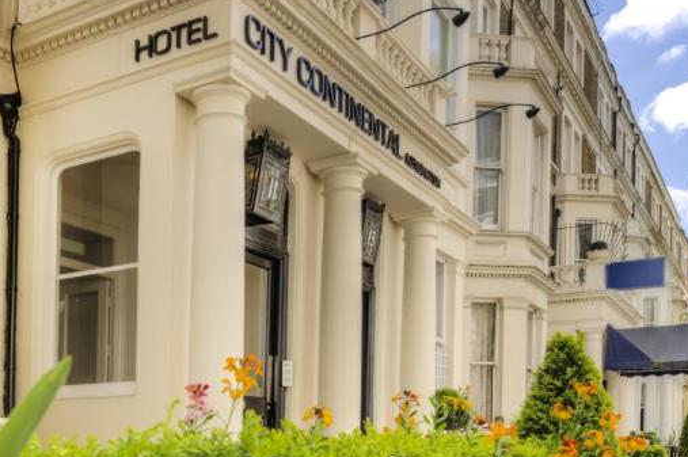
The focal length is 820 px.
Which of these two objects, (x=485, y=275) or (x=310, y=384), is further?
(x=485, y=275)

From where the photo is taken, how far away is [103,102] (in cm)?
695

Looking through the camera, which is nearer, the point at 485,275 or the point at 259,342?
the point at 259,342

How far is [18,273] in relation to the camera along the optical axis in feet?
22.6

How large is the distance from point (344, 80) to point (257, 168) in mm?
1619

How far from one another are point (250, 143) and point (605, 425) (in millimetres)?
3804

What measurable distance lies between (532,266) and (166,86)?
39.1ft

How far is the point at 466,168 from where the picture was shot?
15.1 meters

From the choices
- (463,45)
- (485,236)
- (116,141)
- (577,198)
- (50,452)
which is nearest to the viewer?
(50,452)

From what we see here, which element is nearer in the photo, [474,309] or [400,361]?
[400,361]

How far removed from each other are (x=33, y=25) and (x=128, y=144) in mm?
1411

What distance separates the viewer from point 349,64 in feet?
27.4

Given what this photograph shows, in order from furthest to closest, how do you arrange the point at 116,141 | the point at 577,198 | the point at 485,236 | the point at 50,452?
the point at 577,198, the point at 485,236, the point at 116,141, the point at 50,452

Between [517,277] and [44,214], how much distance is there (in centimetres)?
1176

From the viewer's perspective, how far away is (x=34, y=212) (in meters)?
7.00

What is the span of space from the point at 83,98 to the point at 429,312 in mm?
5454

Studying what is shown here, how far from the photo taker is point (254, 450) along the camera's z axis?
2058 mm

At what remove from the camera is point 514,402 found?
54.3 feet

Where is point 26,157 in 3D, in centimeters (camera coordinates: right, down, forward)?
(-287, -65, 717)

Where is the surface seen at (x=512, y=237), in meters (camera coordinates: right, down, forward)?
(3.23, 0.22, 16.95)

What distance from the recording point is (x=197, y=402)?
17.3ft

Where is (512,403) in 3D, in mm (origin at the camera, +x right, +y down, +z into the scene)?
(3231, 3446, 16603)

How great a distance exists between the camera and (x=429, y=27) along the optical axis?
1237 centimetres
